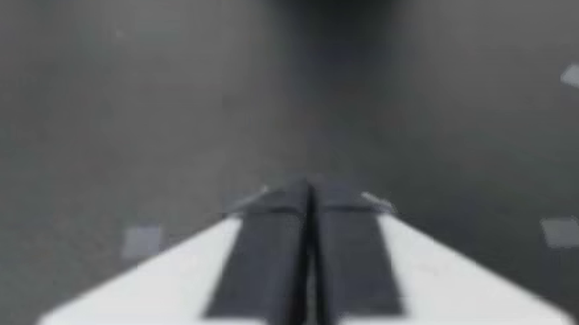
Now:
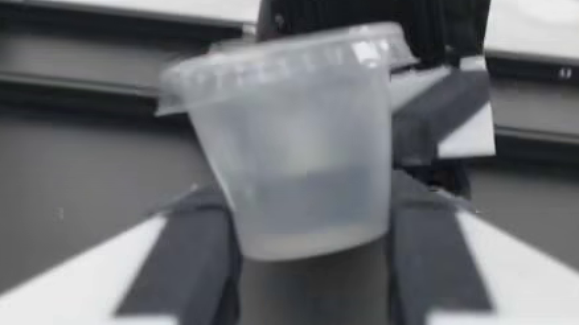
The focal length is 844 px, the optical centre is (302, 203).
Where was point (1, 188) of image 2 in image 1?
[66, 22]
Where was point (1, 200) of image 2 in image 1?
[69, 32]
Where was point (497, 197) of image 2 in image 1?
out of view
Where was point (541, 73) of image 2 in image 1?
out of view
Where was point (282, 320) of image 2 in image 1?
[313, 99]
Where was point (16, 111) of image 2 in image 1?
out of view
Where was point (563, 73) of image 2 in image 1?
out of view
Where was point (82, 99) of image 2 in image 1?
out of view
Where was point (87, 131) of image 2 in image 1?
out of view
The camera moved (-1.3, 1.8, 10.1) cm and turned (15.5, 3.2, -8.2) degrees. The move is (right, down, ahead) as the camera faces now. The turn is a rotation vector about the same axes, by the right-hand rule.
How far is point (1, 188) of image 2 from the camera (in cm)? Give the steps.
Match in image 1: (66, 22)
Lens distortion: small
With the camera's turn undone = (66, 22) rotated by (-15.5, -3.2, 8.2) degrees = (33, 217)
Disparity in x = 33 - 1 = 32 px
Pixels from centre = 33 - 302 = -269 px
Depth = (focal length · move right - pixels from centre · move ahead) / disparity = (844 · (-1.3) - (-269) · 10.1) / 32 = (-1097.2 - (-2716.9)) / 32 = 1619.7 / 32 = 50.6 cm
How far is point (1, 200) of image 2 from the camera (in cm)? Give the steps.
Match in image 1: (69, 32)
Lens distortion: small
With the camera's turn undone = (69, 32) rotated by (-15.5, -3.2, 8.2) degrees = (34, 227)
Disparity in x = 34 - 1 = 33 px
Pixels from centre = 34 - 302 = -268 px
Depth = (focal length · move right - pixels from centre · move ahead) / disparity = (844 · (-1.3) - (-268) · 10.1) / 33 = (-1097.2 - (-2706.8)) / 33 = 1609.6 / 33 = 48.8 cm
